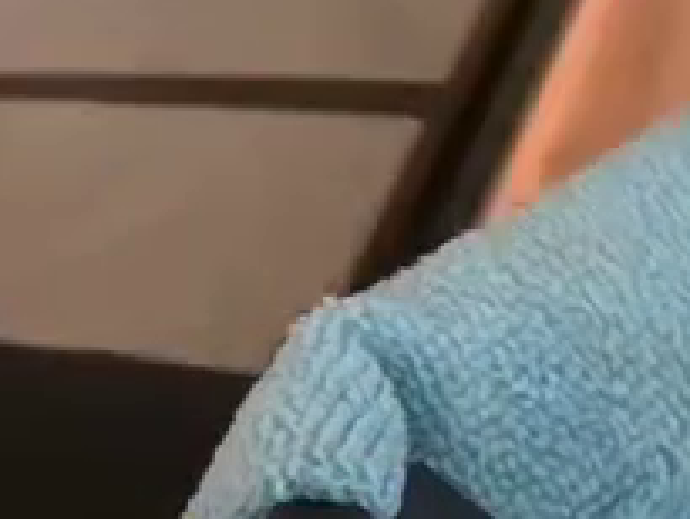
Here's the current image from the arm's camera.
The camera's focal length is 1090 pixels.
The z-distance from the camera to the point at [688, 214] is 13.0 cm.
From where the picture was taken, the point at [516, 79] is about 22.0 cm away.
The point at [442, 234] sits 19.9 cm from the camera.
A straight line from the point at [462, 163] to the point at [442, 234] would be 1.8 cm long.
